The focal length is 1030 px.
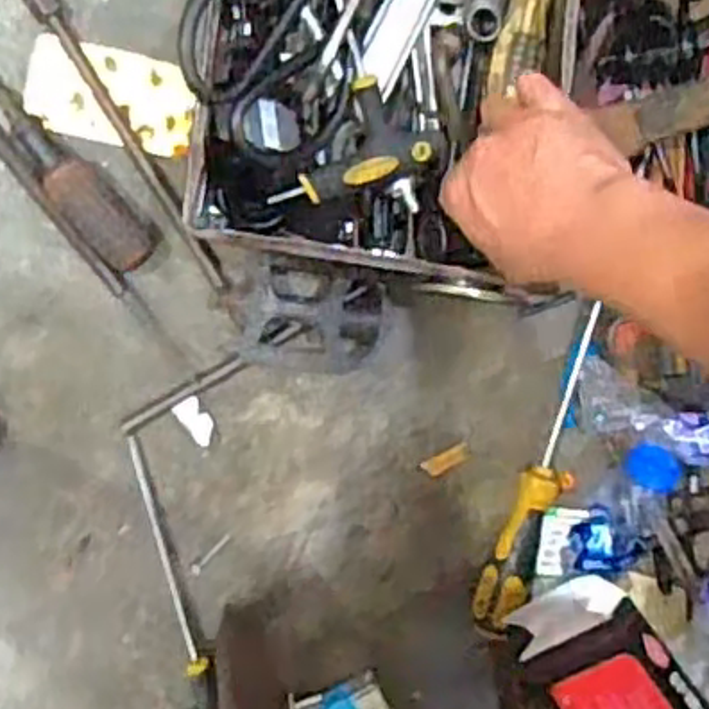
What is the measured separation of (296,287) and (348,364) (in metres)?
0.060

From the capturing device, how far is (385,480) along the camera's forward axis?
2.291 feet

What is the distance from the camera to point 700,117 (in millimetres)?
601

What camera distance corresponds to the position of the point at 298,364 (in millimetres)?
671

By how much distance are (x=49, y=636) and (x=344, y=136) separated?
0.366m

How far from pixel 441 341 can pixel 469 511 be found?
0.382ft

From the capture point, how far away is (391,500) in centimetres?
70.1

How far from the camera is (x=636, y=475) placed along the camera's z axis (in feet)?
2.171

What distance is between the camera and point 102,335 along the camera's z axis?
65.5cm

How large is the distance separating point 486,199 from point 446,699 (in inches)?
14.20

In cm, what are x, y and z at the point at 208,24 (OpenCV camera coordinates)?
(-7.6, -17.1, 52.2)

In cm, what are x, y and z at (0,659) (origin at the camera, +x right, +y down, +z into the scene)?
(-22.2, 19.0, 67.3)

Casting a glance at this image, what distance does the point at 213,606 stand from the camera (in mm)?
685

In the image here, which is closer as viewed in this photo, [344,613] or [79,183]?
[79,183]

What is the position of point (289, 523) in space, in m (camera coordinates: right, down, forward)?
(-0.043, 0.109, 0.691)

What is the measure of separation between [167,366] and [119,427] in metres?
0.049

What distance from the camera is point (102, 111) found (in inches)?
24.74

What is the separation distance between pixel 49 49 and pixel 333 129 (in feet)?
0.617

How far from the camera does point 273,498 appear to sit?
68.6cm

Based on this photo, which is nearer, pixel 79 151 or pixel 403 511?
pixel 79 151

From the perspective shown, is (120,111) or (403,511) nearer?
(120,111)
